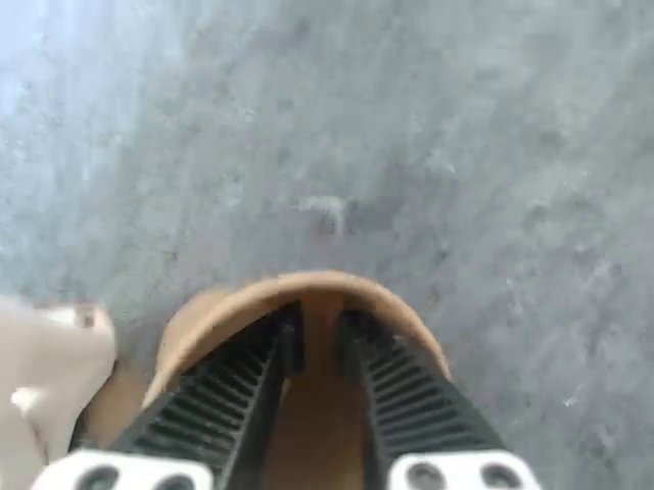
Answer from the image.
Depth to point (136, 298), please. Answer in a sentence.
Point (136, 298) is at a depth of 204 mm.
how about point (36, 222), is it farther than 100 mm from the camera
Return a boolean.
True
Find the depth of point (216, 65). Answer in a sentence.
Point (216, 65) sits 242 mm from the camera.
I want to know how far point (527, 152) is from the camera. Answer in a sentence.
From the viewpoint of this photo, point (527, 152) is 213 mm away.
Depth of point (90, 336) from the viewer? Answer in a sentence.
The camera sees point (90, 336) at a depth of 179 mm.
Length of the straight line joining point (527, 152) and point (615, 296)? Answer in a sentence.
As the crow flies, point (527, 152) to point (615, 296) is 73 mm.
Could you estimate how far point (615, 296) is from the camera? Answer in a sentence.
Point (615, 296) appears at a camera distance of 189 mm.
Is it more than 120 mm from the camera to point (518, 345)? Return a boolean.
True
